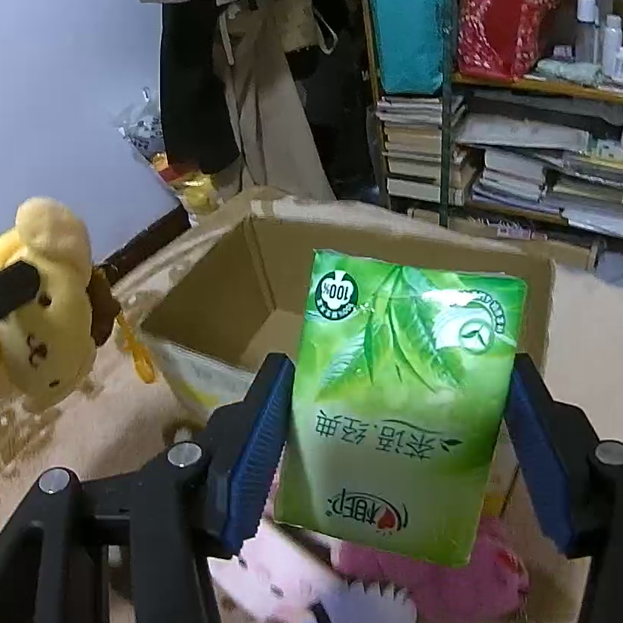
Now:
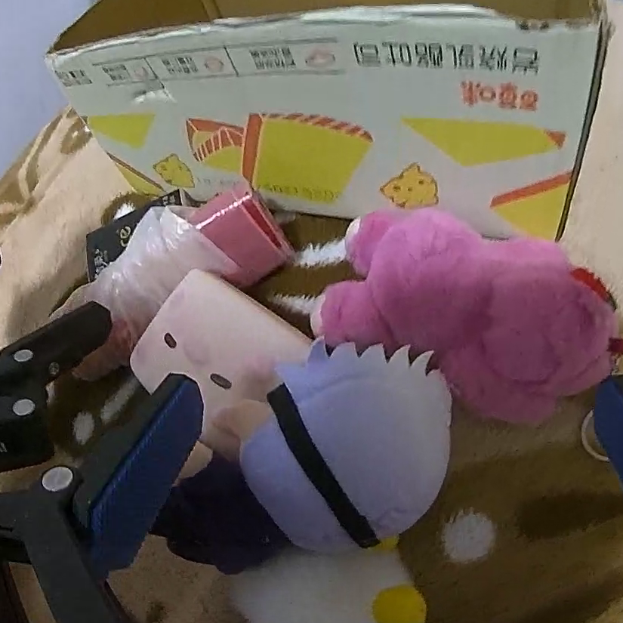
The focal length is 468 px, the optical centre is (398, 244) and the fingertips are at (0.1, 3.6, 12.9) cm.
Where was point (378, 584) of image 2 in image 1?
out of view
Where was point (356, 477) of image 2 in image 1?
out of view
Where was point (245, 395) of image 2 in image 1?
[293, 601]
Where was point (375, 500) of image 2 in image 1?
out of view
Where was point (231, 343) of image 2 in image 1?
[284, 570]
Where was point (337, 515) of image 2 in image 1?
out of view
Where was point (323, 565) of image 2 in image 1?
out of view
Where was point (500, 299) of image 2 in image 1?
[450, 565]
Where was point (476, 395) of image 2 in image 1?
[432, 614]
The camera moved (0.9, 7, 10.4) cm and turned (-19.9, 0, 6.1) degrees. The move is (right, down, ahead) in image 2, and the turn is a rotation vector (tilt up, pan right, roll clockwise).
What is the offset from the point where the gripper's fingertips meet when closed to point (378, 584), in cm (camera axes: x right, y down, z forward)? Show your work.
In image 1: out of view, so can't triangulate
Depth ≈ 11.9 cm
Right of the camera ≈ -0.6 cm
Down from the camera ≈ 10.7 cm
Offset = (right, down, depth) - fingertips = (-0.6, 10.7, 11.9) - (0.1, 3.6, 12.9) = (-0.7, 7.1, -1.0) cm
Between the fingers? no
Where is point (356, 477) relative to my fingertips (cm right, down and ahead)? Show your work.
In image 1: out of view, so can't triangulate
Depth ≈ 11.4 cm
Right of the camera ≈ -1.1 cm
Down from the camera ≈ 6.2 cm
Offset = (right, down, depth) - fingertips = (-1.1, 6.2, 11.4) - (0.1, 3.6, 12.9) = (-1.2, 2.6, -1.5) cm
Between the fingers? no
